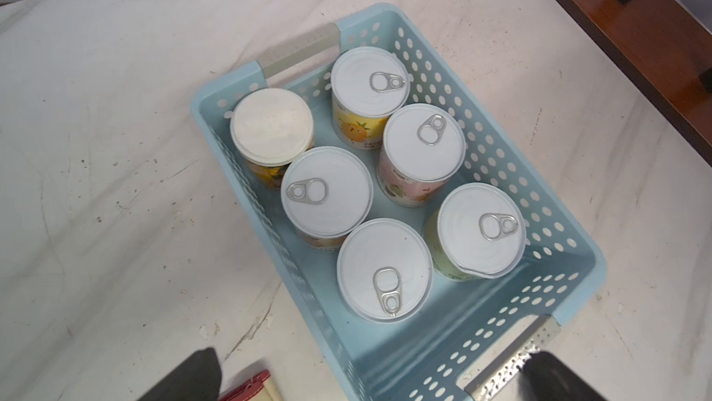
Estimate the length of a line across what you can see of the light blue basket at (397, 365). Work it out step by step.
Real size ~ 30.0 cm
Edges: (309, 33), (506, 382)
Size in pixels = sqrt((506 - 309)**2 + (382 - 33)**2) = 401 px
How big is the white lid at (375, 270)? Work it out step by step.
Real size ~ 7.5 cm
Edges: (337, 274), (432, 266)
Size in pixels = sqrt((432 - 337)**2 + (274 - 266)**2) = 95 px
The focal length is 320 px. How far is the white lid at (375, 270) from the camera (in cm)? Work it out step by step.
Depth = focal length * real size / size in pixels = 320 * 7.5 / 95 = 25.3 cm
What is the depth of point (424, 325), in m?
0.294
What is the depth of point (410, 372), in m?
0.279
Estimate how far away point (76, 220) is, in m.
0.293
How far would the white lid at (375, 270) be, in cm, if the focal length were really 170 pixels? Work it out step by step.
Depth = focal length * real size / size in pixels = 170 * 7.5 / 95 = 13.4 cm
